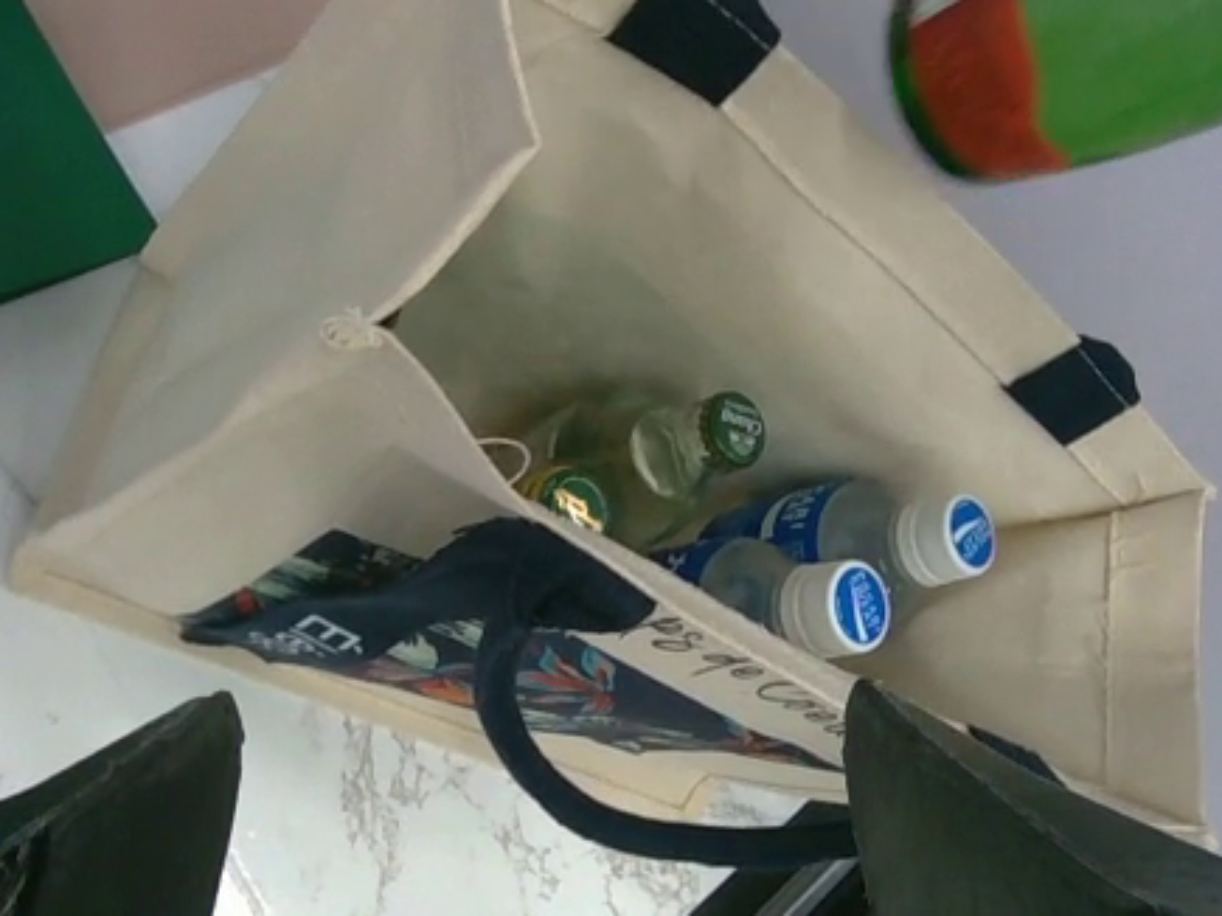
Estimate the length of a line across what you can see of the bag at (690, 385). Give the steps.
Actual size ≈ 39.0 cm
Opposite edges: (180, 201), (1198, 568)
Size in pixels = √((1198 − 180)² + (568 − 201)²) = 1082 px
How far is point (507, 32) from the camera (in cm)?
23.4
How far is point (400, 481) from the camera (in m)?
0.26
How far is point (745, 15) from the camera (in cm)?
27.7
